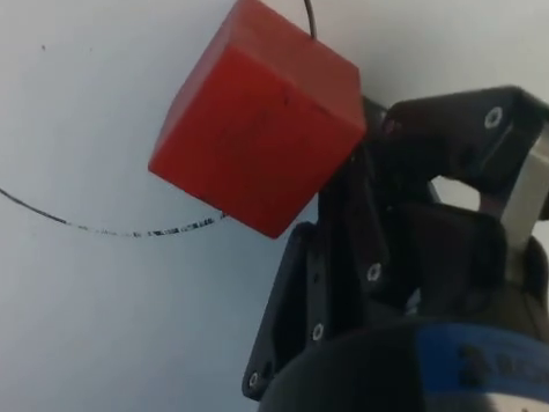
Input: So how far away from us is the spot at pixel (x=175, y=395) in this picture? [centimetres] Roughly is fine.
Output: ~35cm
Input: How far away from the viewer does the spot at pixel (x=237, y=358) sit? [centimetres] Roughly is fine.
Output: ~33cm
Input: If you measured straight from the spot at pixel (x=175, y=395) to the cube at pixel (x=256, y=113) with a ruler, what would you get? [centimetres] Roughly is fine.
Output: ~21cm
